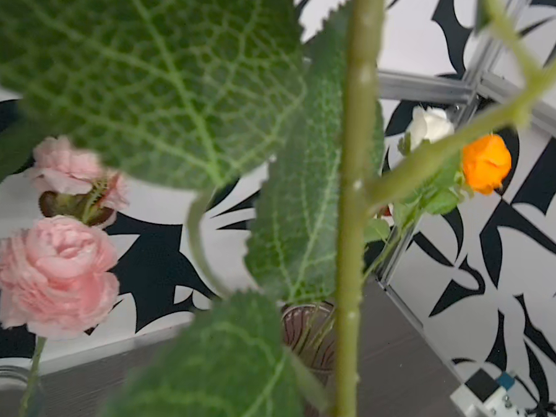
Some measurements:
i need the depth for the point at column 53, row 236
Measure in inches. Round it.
About 11 in from the camera.
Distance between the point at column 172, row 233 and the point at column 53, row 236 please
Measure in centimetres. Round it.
Somewhere around 33 cm.
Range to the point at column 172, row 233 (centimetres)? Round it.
Roughly 62 cm from the viewpoint.
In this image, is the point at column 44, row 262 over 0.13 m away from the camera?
Yes.
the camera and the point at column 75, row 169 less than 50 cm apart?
Yes.
